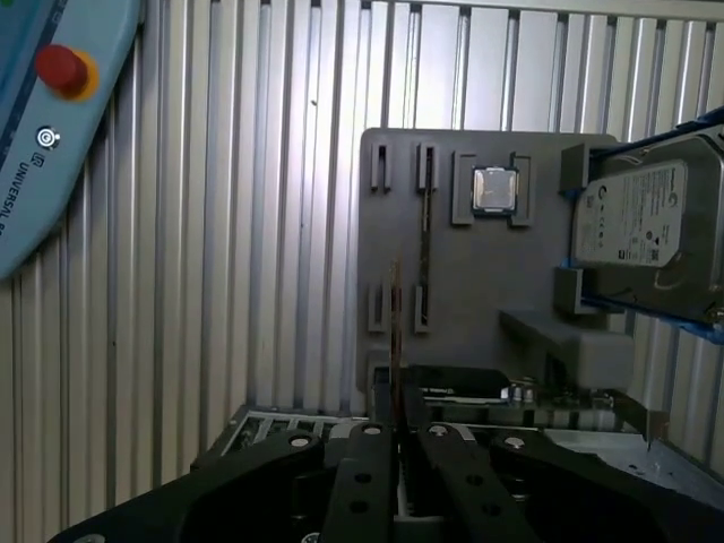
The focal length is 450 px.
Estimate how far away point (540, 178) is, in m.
0.355
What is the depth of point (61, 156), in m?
0.328
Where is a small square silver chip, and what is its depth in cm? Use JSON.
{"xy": [493, 183], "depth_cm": 34.4}
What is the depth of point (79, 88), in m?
0.318
